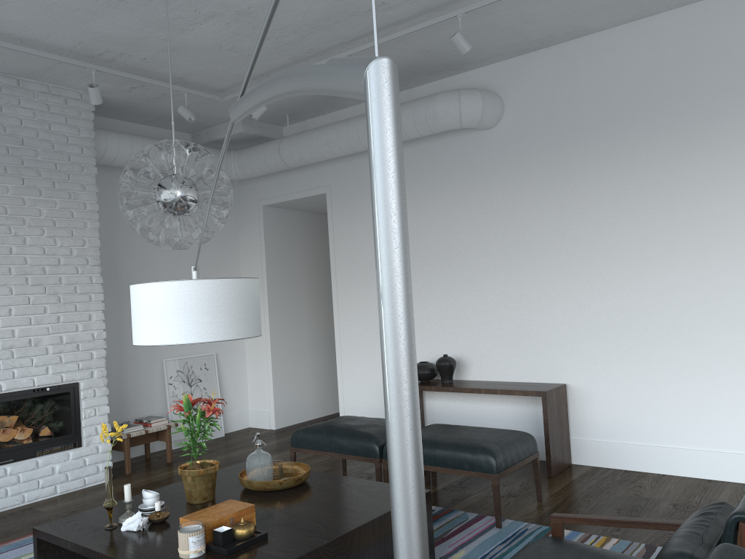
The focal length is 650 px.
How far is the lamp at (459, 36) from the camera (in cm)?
413.7
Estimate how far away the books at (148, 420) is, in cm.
590.2
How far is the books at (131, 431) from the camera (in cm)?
566.8
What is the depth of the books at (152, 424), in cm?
589.7
